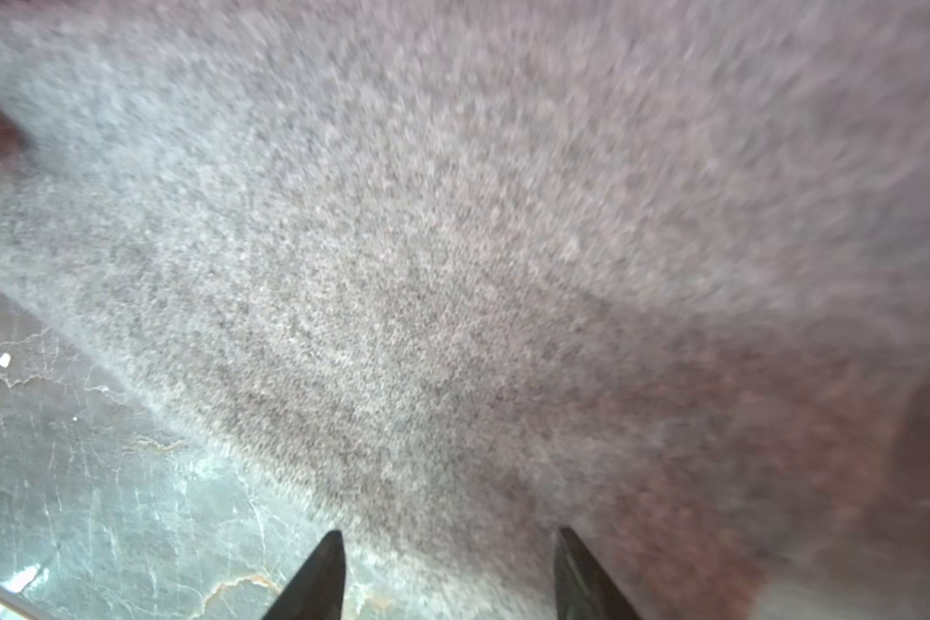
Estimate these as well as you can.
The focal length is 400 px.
What's the straight-line gap from fingertip to the plain grey felt cloth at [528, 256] in centimeters? Format: JSON Answer: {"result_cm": 8.0}
